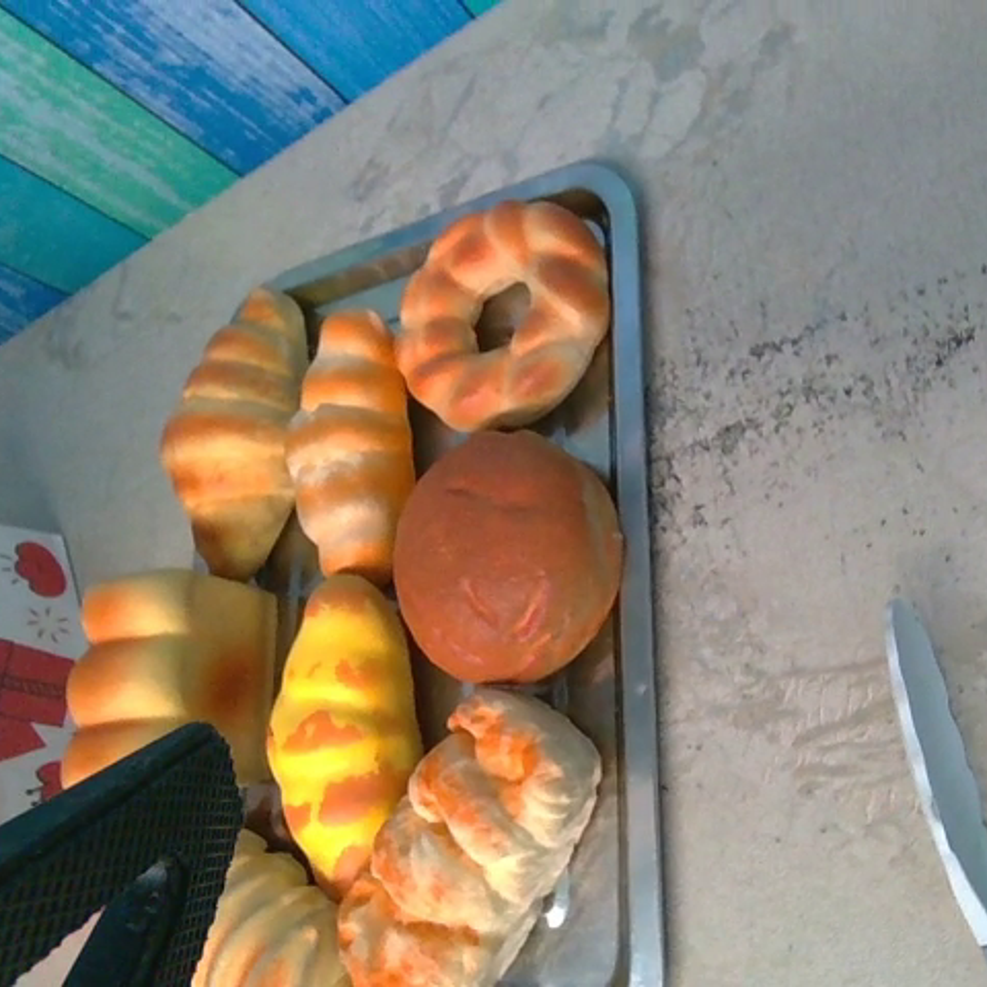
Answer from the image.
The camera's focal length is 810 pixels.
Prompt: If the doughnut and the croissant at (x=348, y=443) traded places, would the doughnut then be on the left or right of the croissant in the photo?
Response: left

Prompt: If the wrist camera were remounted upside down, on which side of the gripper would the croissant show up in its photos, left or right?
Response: right

